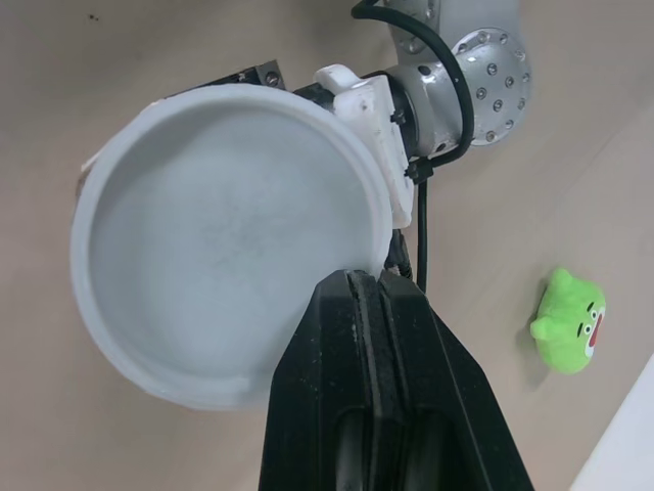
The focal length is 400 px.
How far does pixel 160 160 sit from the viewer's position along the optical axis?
87mm

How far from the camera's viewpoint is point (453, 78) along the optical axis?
172 mm

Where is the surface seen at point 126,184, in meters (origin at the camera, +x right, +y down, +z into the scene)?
(-0.043, -0.013, 0.084)

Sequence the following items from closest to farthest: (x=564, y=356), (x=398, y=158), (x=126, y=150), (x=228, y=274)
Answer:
(x=126, y=150), (x=228, y=274), (x=398, y=158), (x=564, y=356)

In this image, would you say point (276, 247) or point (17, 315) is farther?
point (17, 315)

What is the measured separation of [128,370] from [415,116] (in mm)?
160

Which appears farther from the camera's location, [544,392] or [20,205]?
[544,392]

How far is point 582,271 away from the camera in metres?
0.421

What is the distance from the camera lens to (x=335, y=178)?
98mm

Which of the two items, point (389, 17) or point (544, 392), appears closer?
point (389, 17)

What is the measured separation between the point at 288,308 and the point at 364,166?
0.135 ft

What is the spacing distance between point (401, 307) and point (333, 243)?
35 millimetres

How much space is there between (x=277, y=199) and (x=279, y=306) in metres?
0.028

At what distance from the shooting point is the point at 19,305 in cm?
16.8

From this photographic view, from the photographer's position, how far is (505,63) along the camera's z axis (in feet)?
0.627

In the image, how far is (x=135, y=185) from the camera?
8.6cm

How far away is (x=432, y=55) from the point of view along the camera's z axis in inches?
7.15

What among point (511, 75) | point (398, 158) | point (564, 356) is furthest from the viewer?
point (564, 356)

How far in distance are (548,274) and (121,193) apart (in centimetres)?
40.0

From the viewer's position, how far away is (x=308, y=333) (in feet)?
0.227

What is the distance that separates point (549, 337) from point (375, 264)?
33.8cm

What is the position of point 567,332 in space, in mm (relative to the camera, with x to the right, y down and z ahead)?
(217, 80, 362)

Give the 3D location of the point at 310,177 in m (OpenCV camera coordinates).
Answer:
(-0.004, -0.017, 0.099)
